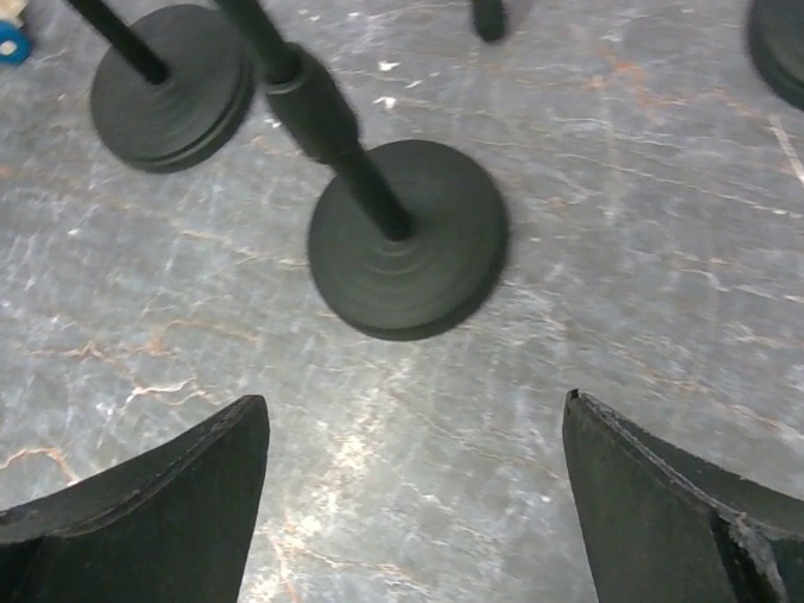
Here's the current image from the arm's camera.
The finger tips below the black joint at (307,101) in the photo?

yes

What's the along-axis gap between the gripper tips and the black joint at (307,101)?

approximately 9.6 cm

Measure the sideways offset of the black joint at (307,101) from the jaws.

3.4 cm to the left

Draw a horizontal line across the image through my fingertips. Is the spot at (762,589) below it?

yes

